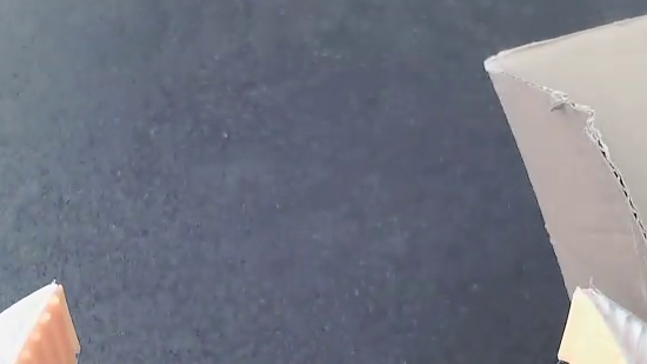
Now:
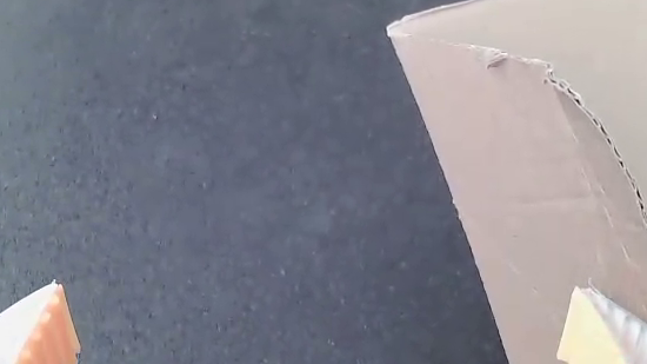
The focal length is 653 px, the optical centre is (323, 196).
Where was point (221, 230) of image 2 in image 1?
[295, 250]
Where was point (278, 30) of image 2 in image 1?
[348, 53]
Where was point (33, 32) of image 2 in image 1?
[95, 45]
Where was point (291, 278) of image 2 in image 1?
[365, 299]
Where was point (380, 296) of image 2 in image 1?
[452, 318]
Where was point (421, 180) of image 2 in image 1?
[491, 205]
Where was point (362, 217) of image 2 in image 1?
[435, 240]
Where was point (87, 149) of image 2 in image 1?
[155, 165]
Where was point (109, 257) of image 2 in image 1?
[179, 274]
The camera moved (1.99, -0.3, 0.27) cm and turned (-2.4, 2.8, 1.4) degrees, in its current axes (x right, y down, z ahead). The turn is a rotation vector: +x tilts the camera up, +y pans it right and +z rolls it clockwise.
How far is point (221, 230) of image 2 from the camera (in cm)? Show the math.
Match in image 1: (295, 250)
Lens distortion: small
Without the rotation = (295, 250) rotated by (2.4, -2.8, -1.4) degrees = (264, 224)
Disparity in x = 264 − 221 = 43 px
Pixels from centre = 264 − 323 = -59 px
Depth = (focal length × move right − pixels from centre × move ahead) / disparity = (653 × 1.99 − (-59) × 0.27) / 43 = (1299.47 − (-15.93)) / 43 = 1315.4 / 43 = 30.6 cm
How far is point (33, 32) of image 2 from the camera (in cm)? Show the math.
Match in image 1: (95, 45)
Lens distortion: too large to triangulate
Depth by eye ≈ 35.3 cm
